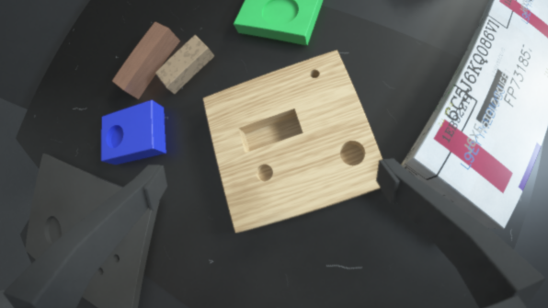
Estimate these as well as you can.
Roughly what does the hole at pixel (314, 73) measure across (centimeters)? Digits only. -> 0.8
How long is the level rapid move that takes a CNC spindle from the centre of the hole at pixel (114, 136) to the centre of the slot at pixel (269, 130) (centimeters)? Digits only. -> 14.6
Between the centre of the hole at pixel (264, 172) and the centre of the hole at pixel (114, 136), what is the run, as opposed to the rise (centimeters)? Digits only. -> 14.6
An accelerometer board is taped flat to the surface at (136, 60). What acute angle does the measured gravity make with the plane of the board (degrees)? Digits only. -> 90
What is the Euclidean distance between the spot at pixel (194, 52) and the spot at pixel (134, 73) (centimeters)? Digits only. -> 6.2
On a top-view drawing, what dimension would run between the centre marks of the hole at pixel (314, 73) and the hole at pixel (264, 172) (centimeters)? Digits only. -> 8.4
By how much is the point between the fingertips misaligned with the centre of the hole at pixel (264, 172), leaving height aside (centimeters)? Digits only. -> 2.1
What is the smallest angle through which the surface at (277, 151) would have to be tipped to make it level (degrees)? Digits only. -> 0
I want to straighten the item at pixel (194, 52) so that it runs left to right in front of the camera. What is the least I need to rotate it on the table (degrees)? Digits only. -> 42
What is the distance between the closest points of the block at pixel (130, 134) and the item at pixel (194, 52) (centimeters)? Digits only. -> 1.7
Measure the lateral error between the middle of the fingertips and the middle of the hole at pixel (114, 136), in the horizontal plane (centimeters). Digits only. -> 16.7
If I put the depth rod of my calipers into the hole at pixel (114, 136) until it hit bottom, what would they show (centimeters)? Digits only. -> 0.7
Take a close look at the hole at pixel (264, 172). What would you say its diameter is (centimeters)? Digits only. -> 1.2
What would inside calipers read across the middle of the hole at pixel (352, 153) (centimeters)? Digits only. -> 1.8
